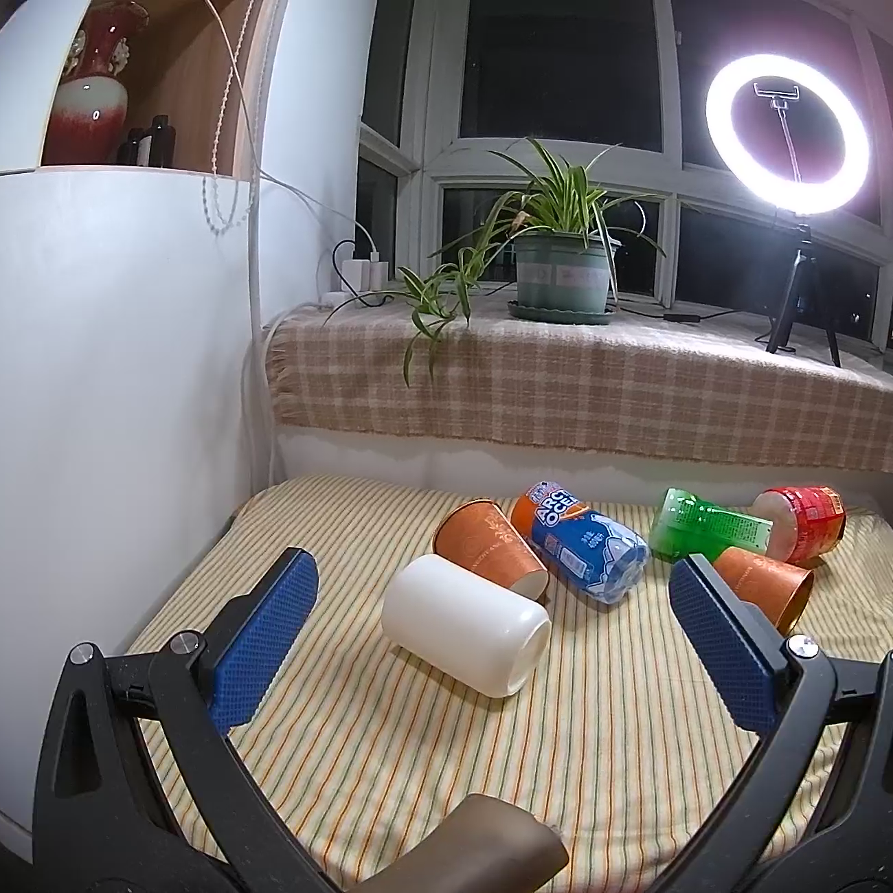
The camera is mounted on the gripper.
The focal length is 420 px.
If the arm adds an item to the right end of the row formed by the green bottle near (702,525) and the white cup, which one does it go next to, the white cup or the green bottle near (702,525)? Return JSON.

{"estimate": "the green bottle"}

If the camera's view of one object were obstructed by the other after lining them up, which would be getting obstructed, the potted plant or the blue-label bottle near (584,542)? Return JSON.

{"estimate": "the potted plant"}

Split the photo with one vertical cut so the green bottle near (702,525) and the white cup land in different parts: is the white cup in the right or left part? Return JSON.

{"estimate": "left"}

Suppose you stand behind the camera facing the same way. Which shoulder, right or left, is the red-label container near (808,525) closer to? Return JSON.

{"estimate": "right"}

Pulled directly away from the camera, would the potted plant lead the way ahead of the white cup? Return JSON.

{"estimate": "yes"}

